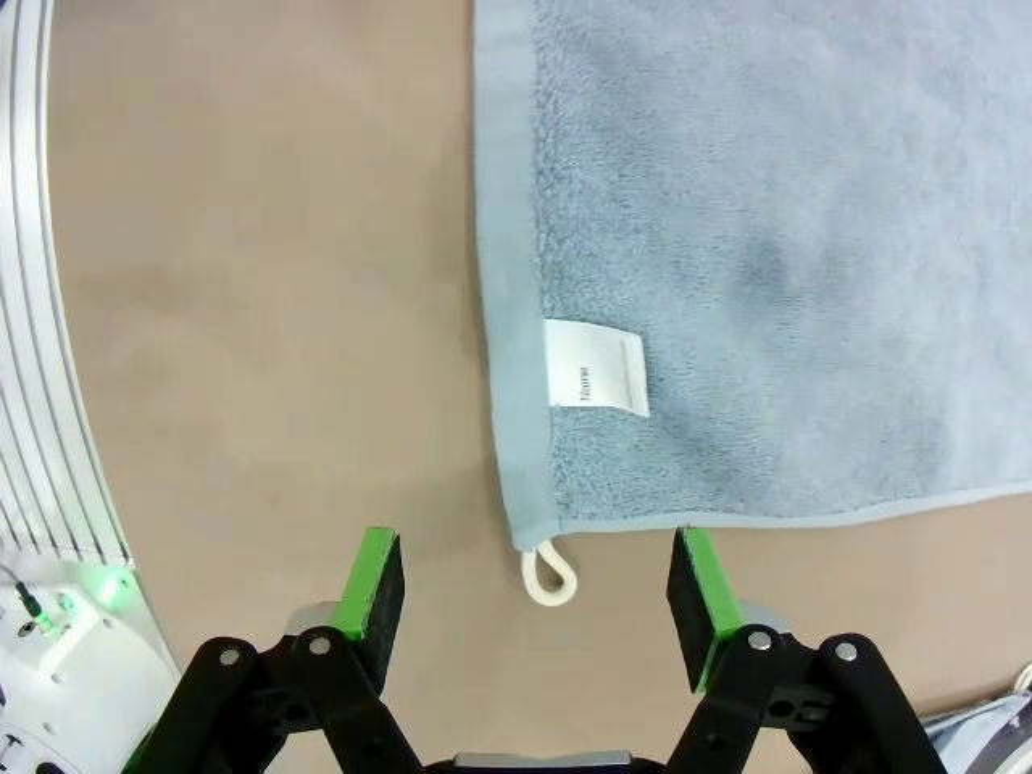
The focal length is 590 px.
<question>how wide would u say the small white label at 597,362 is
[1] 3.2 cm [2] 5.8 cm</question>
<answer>[1] 3.2 cm</answer>
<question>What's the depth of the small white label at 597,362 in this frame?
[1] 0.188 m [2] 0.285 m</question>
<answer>[1] 0.188 m</answer>
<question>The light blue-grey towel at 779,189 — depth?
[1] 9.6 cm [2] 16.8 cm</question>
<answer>[2] 16.8 cm</answer>
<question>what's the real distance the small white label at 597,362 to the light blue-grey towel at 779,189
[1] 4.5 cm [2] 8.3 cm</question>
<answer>[2] 8.3 cm</answer>
